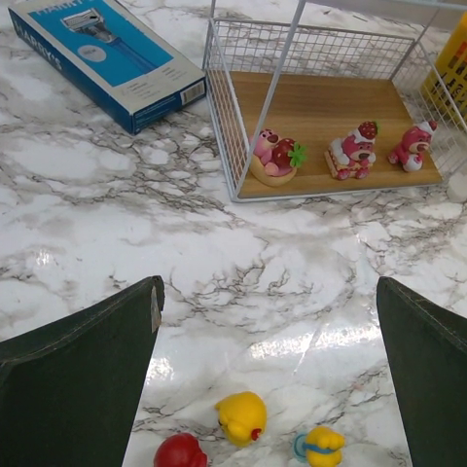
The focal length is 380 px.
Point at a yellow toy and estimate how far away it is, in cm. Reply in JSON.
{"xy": [241, 411], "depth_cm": 28.2}
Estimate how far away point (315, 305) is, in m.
0.40
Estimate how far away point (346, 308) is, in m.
0.40
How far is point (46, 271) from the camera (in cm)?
33.3
